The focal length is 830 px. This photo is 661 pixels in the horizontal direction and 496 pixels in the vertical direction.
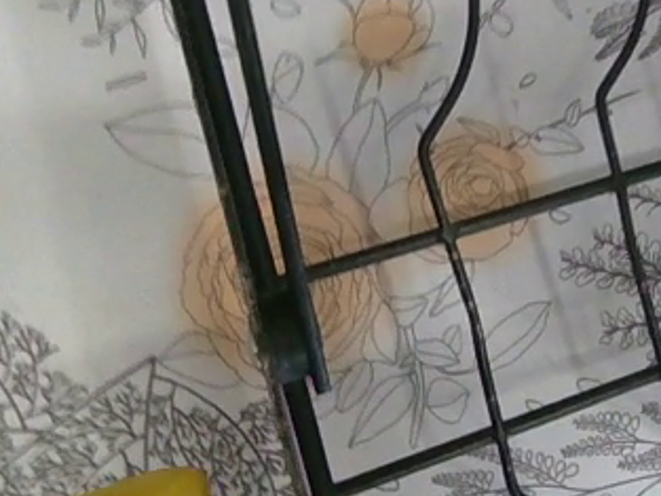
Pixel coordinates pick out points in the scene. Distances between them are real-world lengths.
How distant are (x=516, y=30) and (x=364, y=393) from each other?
0.083 meters

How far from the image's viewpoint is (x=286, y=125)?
0.167m

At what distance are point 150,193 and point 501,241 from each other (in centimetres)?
7.1

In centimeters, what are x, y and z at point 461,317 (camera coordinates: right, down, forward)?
(2.7, 1.4, 17.0)

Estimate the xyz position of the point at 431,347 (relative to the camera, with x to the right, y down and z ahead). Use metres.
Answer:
(0.021, 0.020, 0.170)

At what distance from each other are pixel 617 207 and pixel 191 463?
0.102 metres

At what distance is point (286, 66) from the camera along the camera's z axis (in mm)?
167

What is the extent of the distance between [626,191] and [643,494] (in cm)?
6.6

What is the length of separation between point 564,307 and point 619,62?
5.5 centimetres

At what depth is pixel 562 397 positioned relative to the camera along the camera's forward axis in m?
0.172

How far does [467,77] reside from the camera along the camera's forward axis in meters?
0.170

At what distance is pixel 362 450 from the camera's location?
0.168 metres

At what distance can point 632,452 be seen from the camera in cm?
17.3

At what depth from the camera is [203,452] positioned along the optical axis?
166 millimetres

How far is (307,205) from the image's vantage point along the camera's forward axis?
0.550ft

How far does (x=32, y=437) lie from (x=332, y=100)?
0.086 m

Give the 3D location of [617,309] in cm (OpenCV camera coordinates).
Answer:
(6.2, 1.3, 17.3)

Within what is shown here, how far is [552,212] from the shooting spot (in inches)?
6.77
